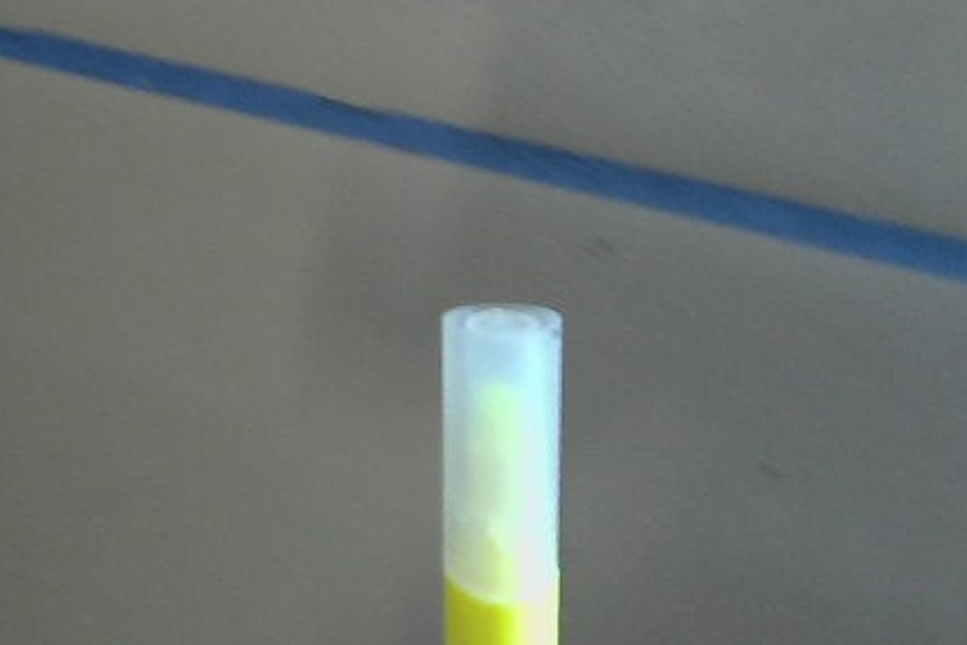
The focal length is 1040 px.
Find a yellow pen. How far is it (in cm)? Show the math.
Location: (498, 567)
Endpoints: (444, 524), (558, 524)
Span in pixels = 558 - 444 = 114 px
True span ~ 1.5 cm
Depth = focal length * true span / span in pixels = 1040 * 1.5 / 114 = 13.7 cm
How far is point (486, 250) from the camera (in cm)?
26.9
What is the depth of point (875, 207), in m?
0.259
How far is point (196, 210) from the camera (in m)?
0.282
